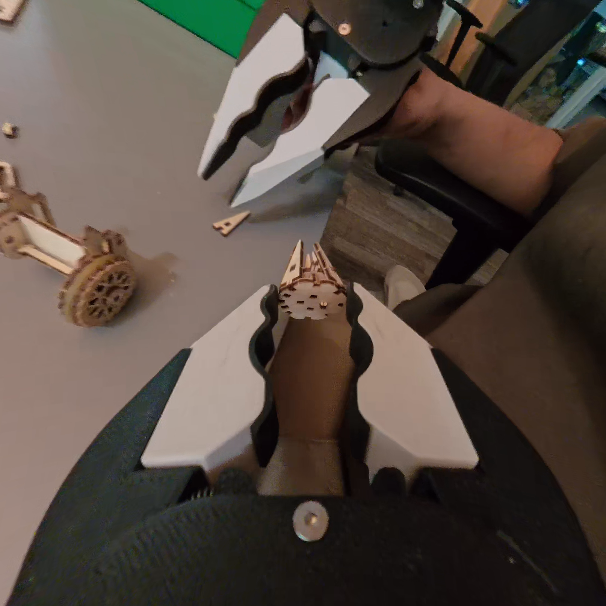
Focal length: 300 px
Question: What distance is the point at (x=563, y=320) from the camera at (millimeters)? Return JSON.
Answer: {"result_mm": 163}

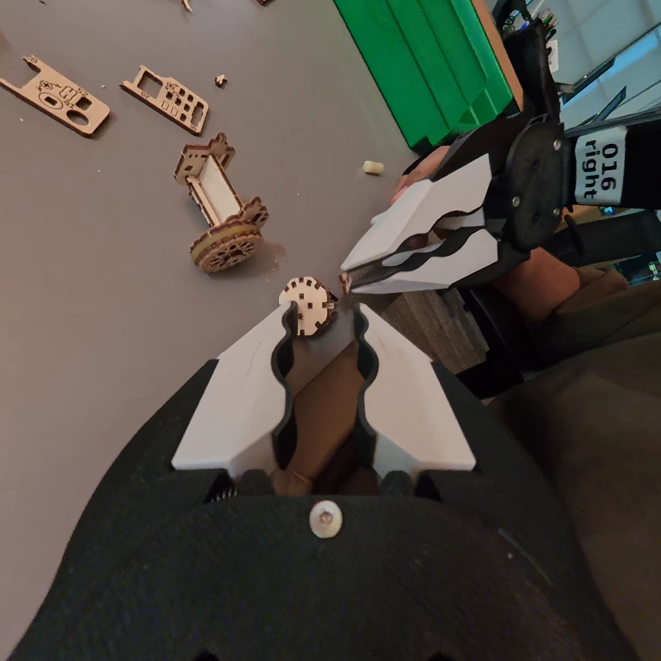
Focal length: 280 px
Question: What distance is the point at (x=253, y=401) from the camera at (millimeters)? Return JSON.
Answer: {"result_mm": 78}

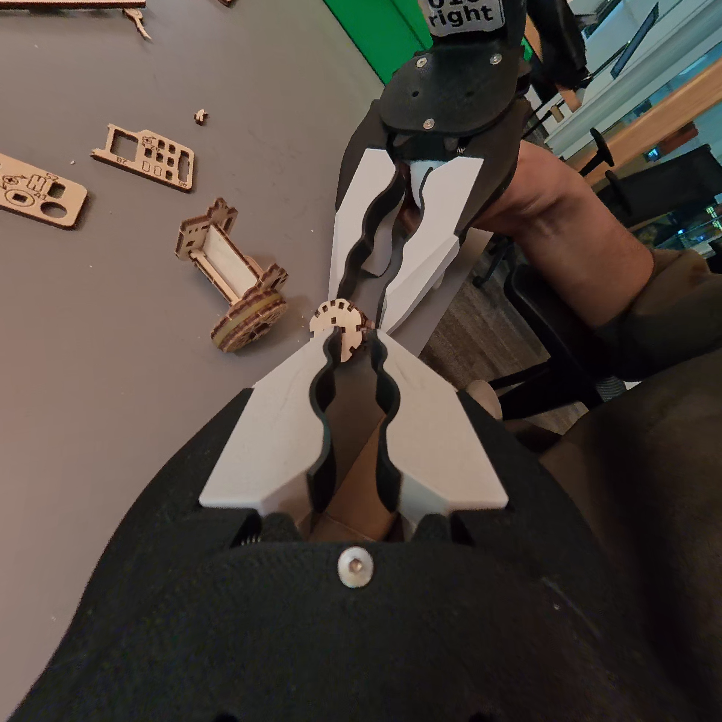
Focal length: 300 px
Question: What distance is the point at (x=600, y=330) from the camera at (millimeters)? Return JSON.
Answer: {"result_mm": 320}

